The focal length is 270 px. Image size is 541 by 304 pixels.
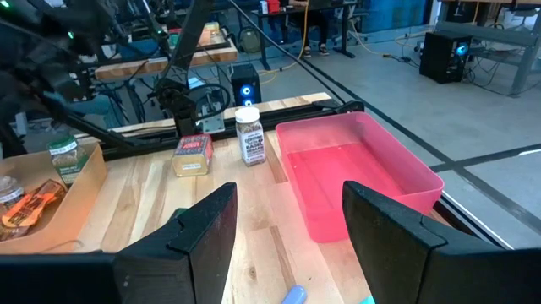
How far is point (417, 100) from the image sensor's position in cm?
259.5

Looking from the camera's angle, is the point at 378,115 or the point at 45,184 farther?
the point at 378,115

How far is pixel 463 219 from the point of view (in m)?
0.399

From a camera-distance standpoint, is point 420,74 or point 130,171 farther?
point 420,74

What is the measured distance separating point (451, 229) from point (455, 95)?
313.2 centimetres

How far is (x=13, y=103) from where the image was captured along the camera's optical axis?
1.468 feet

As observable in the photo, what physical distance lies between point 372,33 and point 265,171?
4.679 meters

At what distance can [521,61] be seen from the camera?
241.4cm

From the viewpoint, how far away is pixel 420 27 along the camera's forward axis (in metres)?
4.383

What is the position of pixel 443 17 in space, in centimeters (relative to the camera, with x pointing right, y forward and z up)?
(199.8, 314.8, 157.2)

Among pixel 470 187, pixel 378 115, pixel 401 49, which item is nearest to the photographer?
pixel 470 187

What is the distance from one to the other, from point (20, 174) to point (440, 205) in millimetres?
784

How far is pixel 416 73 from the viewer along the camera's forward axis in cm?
327.3

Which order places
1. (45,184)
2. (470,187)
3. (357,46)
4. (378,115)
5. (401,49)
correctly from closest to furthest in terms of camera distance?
(45,184)
(470,187)
(378,115)
(401,49)
(357,46)

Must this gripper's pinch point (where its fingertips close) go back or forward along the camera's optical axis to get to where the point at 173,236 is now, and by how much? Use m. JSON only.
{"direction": "back", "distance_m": 0.045}

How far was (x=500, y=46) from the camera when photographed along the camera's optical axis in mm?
2919

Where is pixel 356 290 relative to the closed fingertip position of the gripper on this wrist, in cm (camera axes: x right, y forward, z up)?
(9.1, 21.6, -14.5)

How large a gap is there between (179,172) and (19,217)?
0.268 metres

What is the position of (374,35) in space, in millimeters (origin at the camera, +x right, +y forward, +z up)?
(1699, 4457, 1926)

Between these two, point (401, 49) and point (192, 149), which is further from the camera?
point (401, 49)

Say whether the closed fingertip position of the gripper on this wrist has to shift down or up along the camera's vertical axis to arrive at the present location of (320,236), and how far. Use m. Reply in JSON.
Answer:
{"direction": "down", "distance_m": 0.097}

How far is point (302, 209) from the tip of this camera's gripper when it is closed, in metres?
0.320

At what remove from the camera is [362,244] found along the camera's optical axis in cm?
9.8

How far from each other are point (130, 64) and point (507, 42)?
316.8 centimetres

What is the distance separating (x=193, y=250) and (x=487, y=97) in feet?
10.606

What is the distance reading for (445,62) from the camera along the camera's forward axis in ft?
9.217

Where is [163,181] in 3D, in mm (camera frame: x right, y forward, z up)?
(-212, 543, -57)
